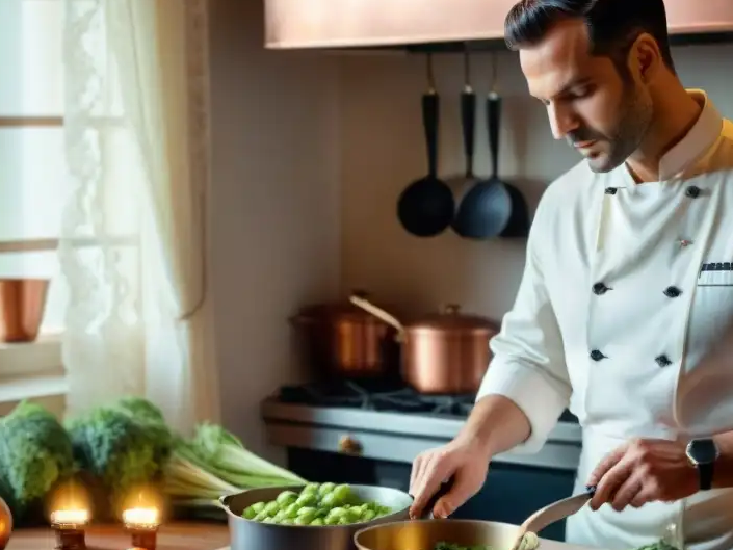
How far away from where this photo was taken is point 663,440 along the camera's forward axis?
2.23 metres

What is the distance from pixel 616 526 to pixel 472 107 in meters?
1.63

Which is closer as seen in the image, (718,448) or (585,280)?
(718,448)

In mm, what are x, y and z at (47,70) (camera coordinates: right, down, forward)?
(-739, -474, 3639)

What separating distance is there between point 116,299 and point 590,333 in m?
1.28

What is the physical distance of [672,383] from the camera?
245cm

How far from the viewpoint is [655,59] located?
93.7 inches

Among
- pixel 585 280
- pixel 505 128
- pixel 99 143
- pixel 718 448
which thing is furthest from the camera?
pixel 505 128

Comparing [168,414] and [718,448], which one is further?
[168,414]

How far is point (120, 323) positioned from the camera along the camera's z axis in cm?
346

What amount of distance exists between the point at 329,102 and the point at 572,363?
1771 mm

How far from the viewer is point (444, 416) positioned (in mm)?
3565

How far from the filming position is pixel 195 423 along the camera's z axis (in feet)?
11.7

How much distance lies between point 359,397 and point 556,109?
5.25 ft

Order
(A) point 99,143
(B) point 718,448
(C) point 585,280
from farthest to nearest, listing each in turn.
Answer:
(A) point 99,143 > (C) point 585,280 > (B) point 718,448

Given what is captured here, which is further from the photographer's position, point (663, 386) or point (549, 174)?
point (549, 174)

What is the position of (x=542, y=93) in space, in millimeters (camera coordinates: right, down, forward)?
(263, -273, 2330)

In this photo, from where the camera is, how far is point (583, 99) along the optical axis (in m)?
2.31

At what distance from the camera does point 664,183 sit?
8.18ft

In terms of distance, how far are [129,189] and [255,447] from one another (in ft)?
2.57

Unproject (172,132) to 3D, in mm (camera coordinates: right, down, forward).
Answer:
(-430, -316, 3470)

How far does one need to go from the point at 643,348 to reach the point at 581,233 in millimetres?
251

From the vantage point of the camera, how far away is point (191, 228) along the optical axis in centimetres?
354
